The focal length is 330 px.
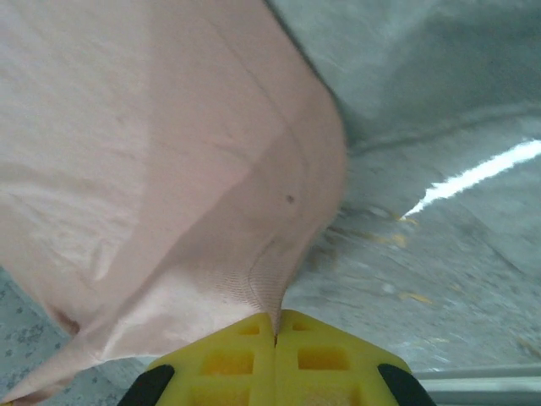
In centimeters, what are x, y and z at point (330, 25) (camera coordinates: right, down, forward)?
(1.7, -5.2, 9.7)

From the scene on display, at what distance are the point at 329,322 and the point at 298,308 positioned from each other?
0.061 feet

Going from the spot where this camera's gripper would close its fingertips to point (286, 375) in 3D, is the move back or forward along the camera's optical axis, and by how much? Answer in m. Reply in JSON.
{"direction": "back", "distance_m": 0.033}

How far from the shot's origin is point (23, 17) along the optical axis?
165mm

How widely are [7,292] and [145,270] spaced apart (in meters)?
0.690

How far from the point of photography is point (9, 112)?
0.760 feet

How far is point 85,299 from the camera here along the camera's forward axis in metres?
0.401

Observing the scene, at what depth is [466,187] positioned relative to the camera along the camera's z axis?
0.341ft

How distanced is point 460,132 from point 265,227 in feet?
0.298

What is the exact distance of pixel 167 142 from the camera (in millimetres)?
164

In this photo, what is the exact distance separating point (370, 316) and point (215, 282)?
0.090 meters

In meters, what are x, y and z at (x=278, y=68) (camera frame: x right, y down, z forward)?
(0.002, -0.046, 0.112)

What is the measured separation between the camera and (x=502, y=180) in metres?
0.097

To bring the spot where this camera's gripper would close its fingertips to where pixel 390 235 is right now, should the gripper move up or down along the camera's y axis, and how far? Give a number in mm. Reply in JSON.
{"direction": "up", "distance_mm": 23}

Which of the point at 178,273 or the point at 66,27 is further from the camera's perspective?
the point at 178,273

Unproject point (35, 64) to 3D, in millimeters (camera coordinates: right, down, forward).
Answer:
(-132, -78, 183)

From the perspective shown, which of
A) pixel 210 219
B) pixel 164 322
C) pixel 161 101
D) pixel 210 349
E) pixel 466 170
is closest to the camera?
pixel 210 349

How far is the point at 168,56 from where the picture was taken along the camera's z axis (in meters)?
0.133

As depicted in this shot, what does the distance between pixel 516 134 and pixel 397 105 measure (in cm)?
3.3

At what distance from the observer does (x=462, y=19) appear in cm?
8.1

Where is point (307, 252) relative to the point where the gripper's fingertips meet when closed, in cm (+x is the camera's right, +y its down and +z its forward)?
(1.6, -1.2, 6.6)

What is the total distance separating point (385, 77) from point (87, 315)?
47.6 centimetres

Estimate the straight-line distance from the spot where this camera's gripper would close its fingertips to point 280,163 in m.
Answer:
0.066

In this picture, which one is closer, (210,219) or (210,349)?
(210,349)

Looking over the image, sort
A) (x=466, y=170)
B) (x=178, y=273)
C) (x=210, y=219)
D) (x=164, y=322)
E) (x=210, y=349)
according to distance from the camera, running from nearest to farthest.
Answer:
(x=210, y=349) → (x=466, y=170) → (x=210, y=219) → (x=178, y=273) → (x=164, y=322)

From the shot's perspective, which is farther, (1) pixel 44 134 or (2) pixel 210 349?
(1) pixel 44 134

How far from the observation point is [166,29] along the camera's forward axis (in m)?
0.126
